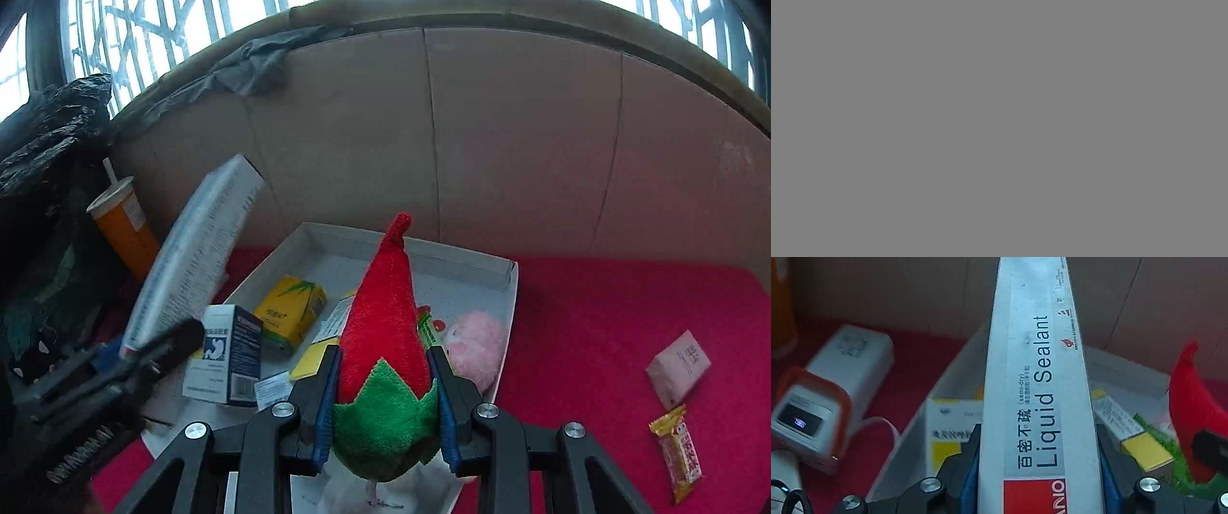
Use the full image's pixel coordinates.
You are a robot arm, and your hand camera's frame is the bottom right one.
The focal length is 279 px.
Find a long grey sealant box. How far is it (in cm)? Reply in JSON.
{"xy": [1038, 417], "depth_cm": 10.0}
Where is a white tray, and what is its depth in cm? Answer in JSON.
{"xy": [1137, 367], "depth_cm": 31.8}
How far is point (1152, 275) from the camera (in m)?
0.311
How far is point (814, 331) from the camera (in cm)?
27.5
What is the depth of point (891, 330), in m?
0.322
